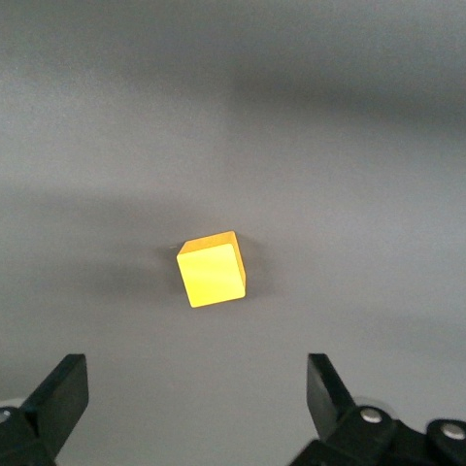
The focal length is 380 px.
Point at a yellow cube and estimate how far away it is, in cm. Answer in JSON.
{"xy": [210, 259], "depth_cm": 31.5}
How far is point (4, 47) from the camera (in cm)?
34.2
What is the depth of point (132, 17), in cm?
33.0
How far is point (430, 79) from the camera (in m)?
0.33
